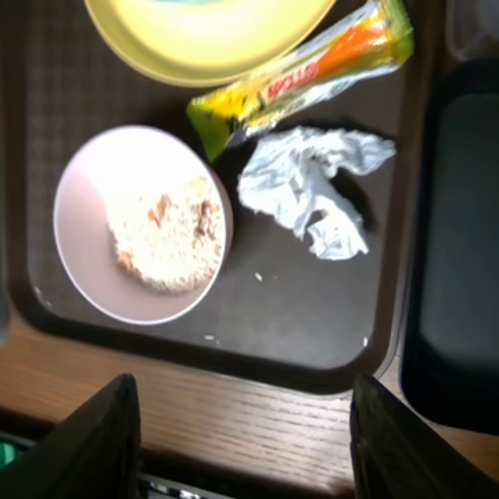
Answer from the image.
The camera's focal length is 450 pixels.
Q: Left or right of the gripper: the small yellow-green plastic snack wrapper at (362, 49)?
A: Right
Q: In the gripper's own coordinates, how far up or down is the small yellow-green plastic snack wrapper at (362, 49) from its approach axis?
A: Up 0.07 metres
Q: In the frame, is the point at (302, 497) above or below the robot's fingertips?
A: Below
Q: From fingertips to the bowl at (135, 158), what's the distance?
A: 0.23 metres
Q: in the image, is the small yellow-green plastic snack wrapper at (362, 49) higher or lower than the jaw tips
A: Higher
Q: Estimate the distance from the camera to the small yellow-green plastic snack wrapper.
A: 0.25 metres
